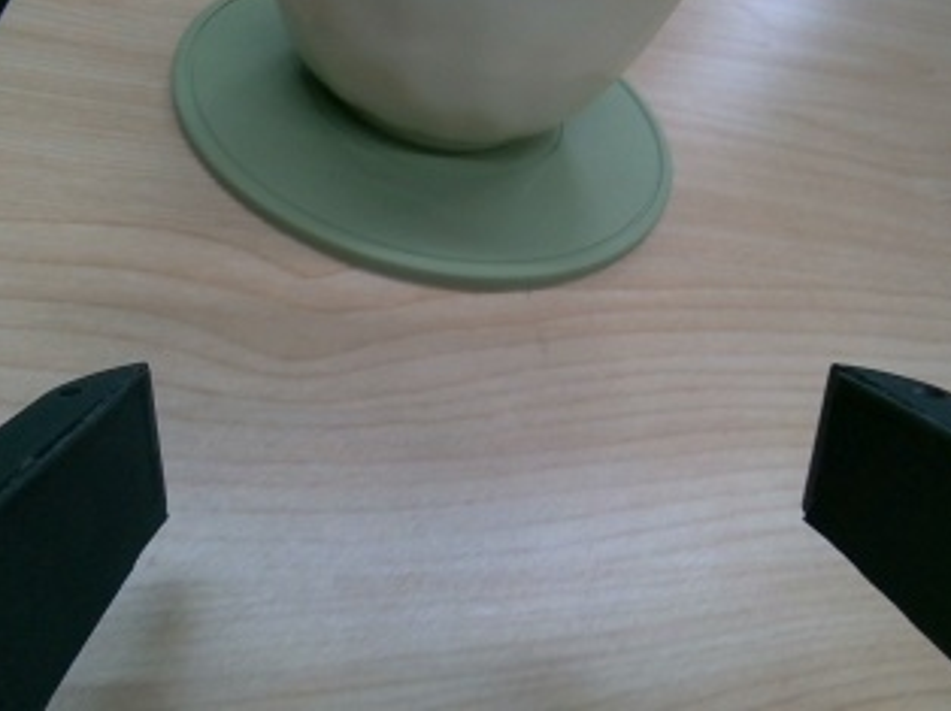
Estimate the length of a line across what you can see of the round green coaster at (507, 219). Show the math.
Physical size ≈ 14.3 cm
Edges: (173, 88), (656, 219)
Size in the image = √((656 - 173)² + (219 - 88)²) = 500 px
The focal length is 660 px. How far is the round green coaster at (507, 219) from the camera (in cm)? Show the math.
Depth = focal length × physical size / size in the image = 660 × 14.3 / 500 = 18.9 cm
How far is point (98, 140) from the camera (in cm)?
17.1
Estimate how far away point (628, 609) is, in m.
0.125
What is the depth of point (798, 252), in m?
0.206
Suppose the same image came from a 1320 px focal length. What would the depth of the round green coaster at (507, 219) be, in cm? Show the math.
Depth = focal length × physical size / size in the image = 1320 × 14.3 / 500 = 37.8 cm
